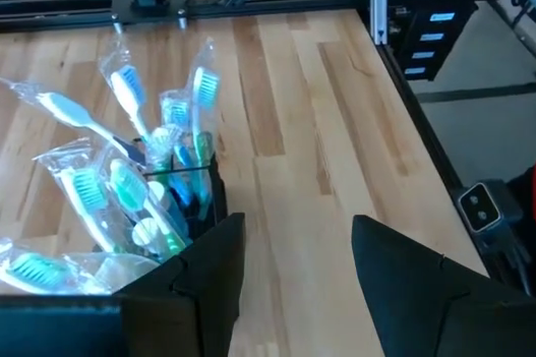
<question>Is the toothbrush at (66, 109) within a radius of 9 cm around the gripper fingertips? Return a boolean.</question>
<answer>false</answer>
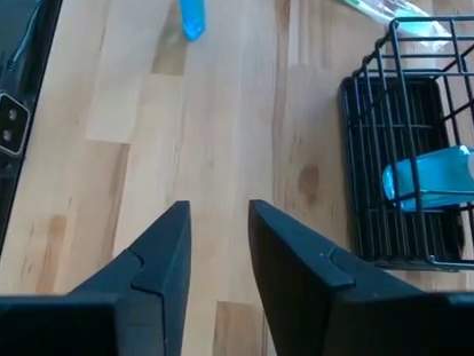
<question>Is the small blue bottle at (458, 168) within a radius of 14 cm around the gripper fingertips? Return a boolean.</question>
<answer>false</answer>
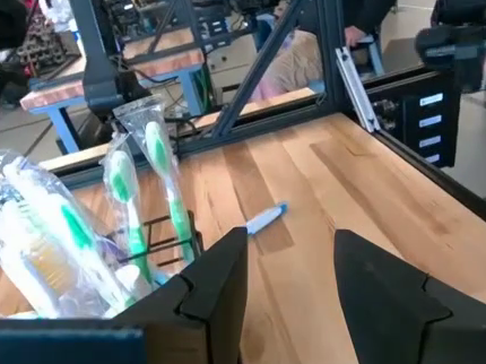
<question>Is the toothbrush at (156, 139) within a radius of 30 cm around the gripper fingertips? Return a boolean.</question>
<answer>true</answer>
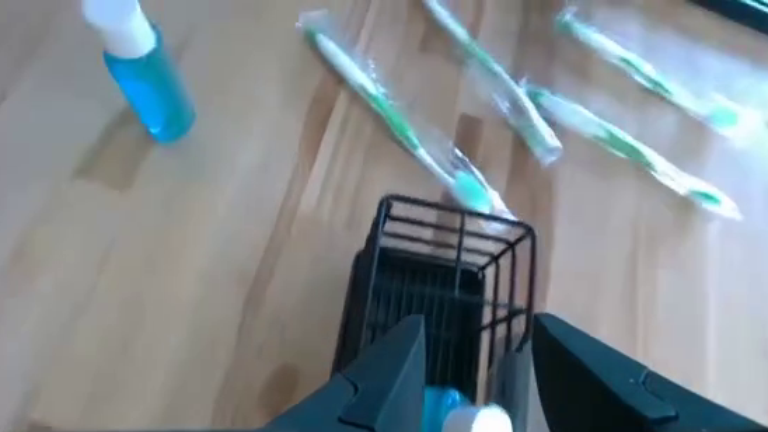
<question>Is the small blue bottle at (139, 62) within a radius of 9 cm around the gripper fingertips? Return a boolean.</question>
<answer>false</answer>
